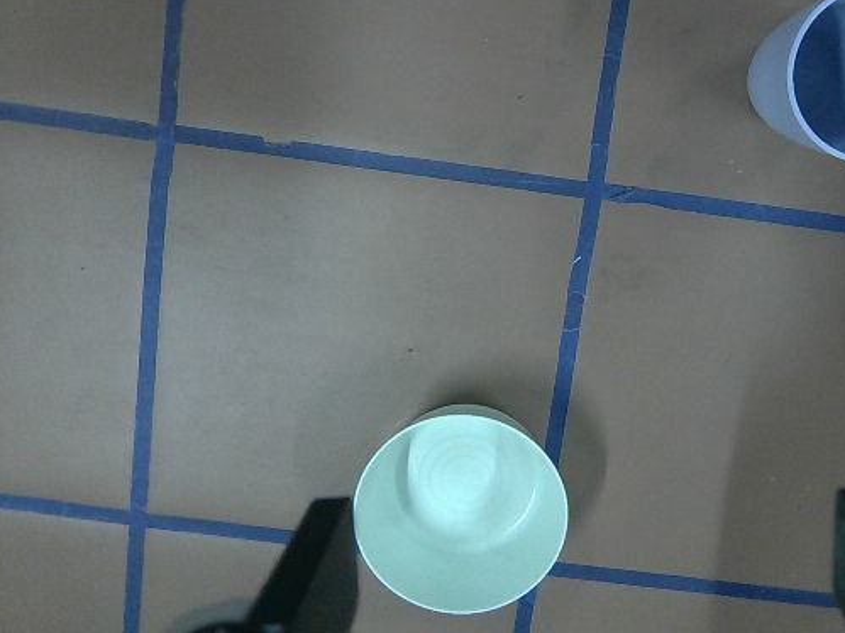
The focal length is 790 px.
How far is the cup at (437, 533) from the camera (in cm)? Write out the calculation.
True size: about 11.1 cm
Edges: (381, 582), (538, 447)
Size in pixels = sqrt((538 - 381)^2 + (582 - 447)^2) = 207 px
Distance from the camera = focal length * true size / size in pixels = 790 * 11.1 / 207 = 42.4 cm
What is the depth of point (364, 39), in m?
0.428
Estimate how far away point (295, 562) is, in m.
0.121
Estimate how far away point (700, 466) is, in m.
0.470
